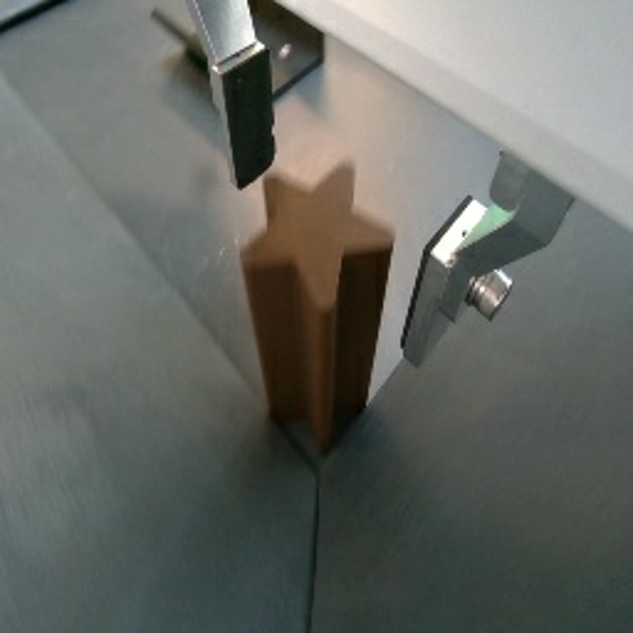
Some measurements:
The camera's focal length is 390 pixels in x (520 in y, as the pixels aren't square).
- dist pixel (70, 164) to pixel (565, 297) in inches? Digits only.
= 13.1
- Tell me if pixel (565, 297) is nearer to the camera than 3.7 inches.
= no
- Measure how far pixel (510, 90) and pixel (278, 23) are from each other. Answer in inches. Digits only.
= 14.9
- Tell me how far into the scene pixel (510, 90) sits, measured from the camera. Answer in inches. Digits only.
= 2.5
- Camera-wise, pixel (463, 500) or pixel (50, 572), which is closer?
= pixel (50, 572)
- Looking at this photo, is pixel (278, 23) or pixel (270, 265) farther from where the picture was taken?
= pixel (278, 23)
- Need depth of pixel (70, 164) from the camera. Answer in inches. Digits only.
= 11.6
